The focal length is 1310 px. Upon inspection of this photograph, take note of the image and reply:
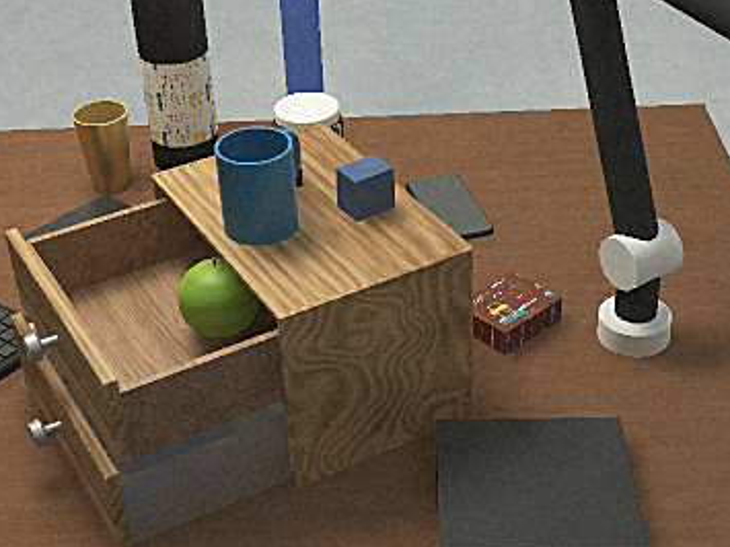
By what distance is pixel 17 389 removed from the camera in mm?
1337

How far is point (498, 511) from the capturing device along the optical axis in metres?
1.13

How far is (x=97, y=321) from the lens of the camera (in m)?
1.25

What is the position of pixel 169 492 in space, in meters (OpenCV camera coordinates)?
(-0.170, 0.190, 1.138)

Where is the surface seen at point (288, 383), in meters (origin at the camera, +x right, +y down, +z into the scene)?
(-0.066, 0.095, 1.133)

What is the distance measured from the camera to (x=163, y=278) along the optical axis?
131.0cm

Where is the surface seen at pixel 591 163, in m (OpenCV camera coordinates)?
(0.289, -0.141, 1.668)

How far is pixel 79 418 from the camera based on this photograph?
1154 mm

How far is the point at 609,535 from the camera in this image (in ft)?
3.62

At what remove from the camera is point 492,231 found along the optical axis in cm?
153.7

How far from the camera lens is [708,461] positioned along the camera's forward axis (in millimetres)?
1212

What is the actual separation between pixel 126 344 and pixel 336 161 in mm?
277

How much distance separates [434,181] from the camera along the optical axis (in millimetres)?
1629
